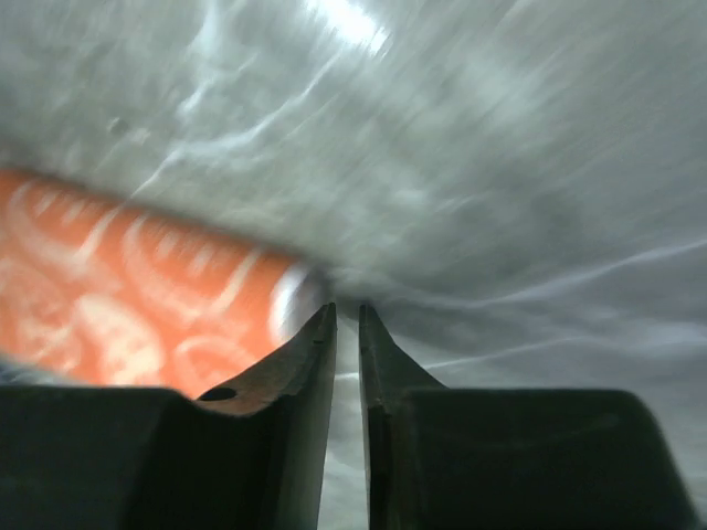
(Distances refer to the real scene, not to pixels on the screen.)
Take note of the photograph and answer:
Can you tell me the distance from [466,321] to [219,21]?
0.107 metres

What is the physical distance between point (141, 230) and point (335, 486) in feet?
0.626

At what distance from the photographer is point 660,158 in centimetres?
8.6

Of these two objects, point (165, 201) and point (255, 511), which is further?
point (165, 201)

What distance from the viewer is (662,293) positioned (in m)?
0.104

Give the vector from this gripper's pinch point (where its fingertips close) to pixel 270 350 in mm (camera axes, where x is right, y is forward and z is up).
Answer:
(-28, 9, -14)

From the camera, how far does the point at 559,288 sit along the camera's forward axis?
0.114 meters

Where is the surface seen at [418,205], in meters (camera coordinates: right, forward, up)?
(0.015, 0.116, 0.015)

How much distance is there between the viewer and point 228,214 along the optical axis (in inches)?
5.83

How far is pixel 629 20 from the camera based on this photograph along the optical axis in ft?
0.245

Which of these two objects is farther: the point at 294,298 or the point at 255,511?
the point at 294,298

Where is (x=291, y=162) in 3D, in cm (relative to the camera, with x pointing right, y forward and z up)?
(-2.0, 12.3, 2.8)

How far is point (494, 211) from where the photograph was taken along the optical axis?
0.354ft

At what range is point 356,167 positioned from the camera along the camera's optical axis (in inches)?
4.57

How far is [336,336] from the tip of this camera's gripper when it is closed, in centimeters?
1.4

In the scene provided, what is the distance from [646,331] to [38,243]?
0.743ft

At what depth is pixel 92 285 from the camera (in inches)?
7.33

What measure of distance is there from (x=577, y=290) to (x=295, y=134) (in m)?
0.085

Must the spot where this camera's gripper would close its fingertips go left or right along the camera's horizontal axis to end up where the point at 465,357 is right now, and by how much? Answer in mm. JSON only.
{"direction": "right", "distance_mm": 40}

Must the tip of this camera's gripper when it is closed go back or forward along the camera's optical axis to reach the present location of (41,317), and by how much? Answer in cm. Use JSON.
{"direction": "forward", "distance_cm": 7.2}

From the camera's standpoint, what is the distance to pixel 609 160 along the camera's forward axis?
9.0cm

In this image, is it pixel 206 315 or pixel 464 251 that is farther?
pixel 206 315

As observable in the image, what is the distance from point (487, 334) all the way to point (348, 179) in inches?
2.51

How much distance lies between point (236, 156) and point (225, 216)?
2.7 centimetres

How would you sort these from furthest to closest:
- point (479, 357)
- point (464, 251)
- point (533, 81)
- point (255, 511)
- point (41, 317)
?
1. point (41, 317)
2. point (479, 357)
3. point (464, 251)
4. point (533, 81)
5. point (255, 511)

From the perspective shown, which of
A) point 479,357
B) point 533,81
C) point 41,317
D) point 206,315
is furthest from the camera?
point 41,317

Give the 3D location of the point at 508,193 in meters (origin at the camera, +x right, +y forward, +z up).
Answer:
(0.035, 0.104, 0.016)
